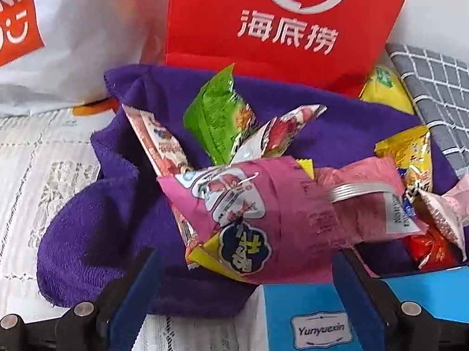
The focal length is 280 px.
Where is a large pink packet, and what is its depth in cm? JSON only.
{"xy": [373, 216], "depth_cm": 17.0}
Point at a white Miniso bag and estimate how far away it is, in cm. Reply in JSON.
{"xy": [26, 30], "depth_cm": 15.0}
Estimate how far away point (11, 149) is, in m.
0.188
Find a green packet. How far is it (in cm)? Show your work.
Pixel: (220, 119)
Edge pixels: (196, 138), (244, 101)
Size in pixels = √((244 − 196)² + (138 − 101)²) = 61 px
Actual size ≈ 4.7 cm
Depth = focal length × actual size / size in pixels = 280 × 4.7 / 61 = 21.6 cm
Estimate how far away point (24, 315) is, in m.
0.115
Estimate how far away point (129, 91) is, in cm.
21.7
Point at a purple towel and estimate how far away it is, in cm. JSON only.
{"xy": [120, 214], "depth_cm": 15.9}
